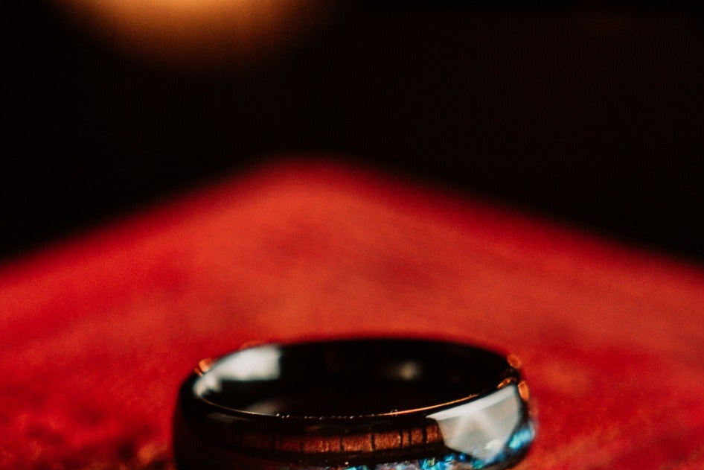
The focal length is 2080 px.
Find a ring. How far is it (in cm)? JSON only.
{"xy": [349, 432], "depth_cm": 13.0}
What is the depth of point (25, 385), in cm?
17.0
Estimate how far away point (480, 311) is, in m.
0.192
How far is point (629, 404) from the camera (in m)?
0.166
